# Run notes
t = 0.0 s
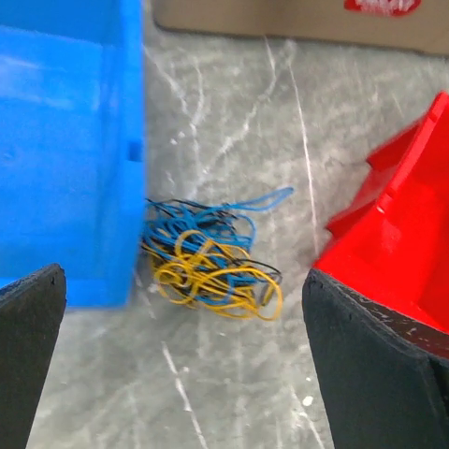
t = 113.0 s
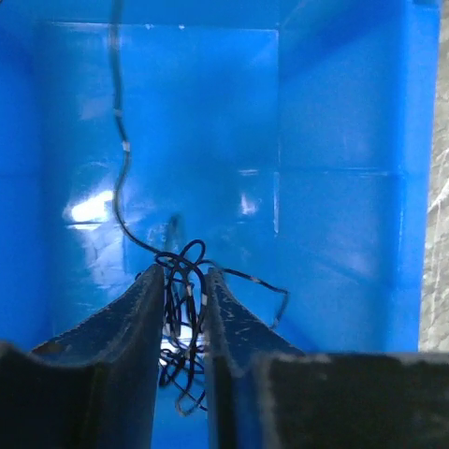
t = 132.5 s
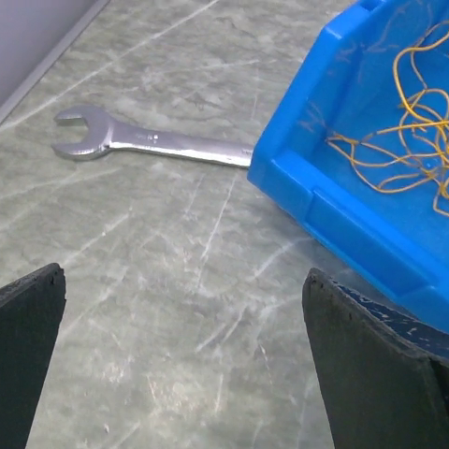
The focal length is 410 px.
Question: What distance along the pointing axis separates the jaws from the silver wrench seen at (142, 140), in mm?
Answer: It's 158 mm.

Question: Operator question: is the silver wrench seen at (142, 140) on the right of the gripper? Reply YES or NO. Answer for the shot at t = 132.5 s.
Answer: NO.

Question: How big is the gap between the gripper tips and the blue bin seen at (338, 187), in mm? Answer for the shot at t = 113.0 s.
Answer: Approximately 67 mm.

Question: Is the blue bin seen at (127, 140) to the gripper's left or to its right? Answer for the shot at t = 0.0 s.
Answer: I'd say left.

